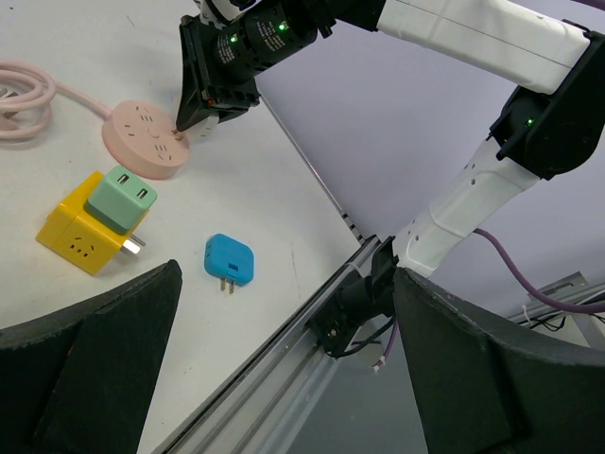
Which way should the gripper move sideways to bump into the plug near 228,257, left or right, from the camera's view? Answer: left
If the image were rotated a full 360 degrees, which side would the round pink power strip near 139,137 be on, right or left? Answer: left
